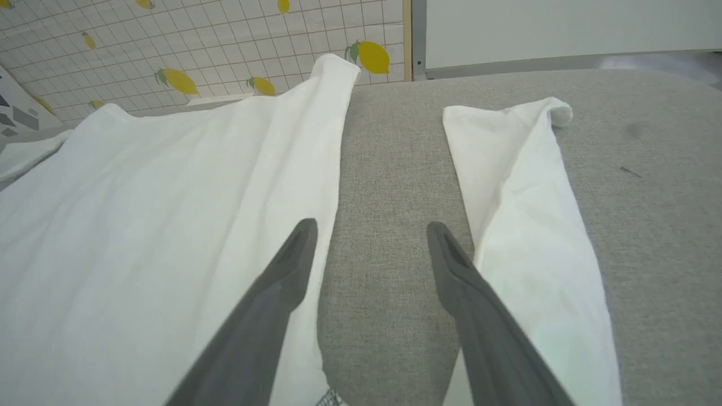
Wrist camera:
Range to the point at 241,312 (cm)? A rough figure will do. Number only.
7
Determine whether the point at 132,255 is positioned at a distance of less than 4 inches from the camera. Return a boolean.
false
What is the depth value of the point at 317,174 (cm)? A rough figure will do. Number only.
20
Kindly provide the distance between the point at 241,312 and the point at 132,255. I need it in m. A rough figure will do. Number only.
0.17
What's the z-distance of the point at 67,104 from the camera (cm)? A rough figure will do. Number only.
93
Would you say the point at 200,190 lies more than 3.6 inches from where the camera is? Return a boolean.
true
